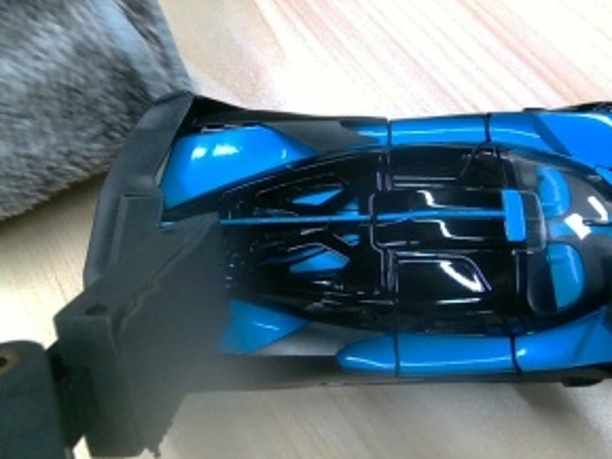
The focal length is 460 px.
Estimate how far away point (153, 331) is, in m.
0.061
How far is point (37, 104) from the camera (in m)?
0.112
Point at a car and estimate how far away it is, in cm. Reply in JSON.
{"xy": [422, 229], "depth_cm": 9.4}
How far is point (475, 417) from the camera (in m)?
0.113
